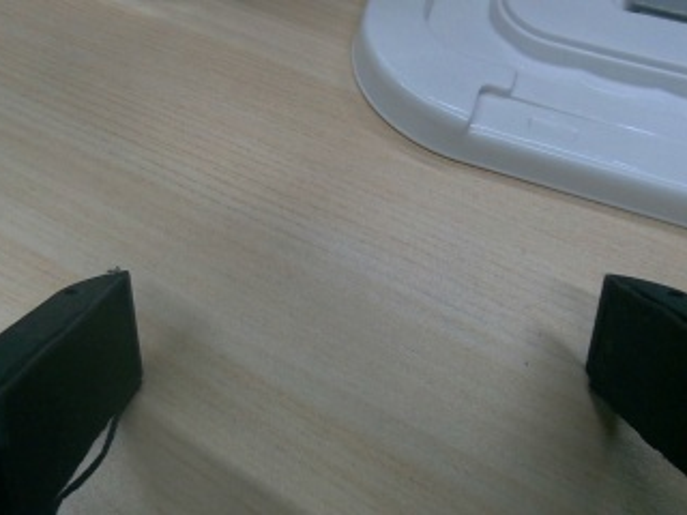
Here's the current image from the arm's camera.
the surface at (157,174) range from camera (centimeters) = 11.7
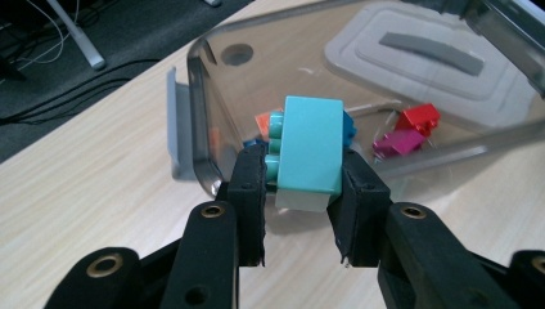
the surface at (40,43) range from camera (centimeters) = 161.4
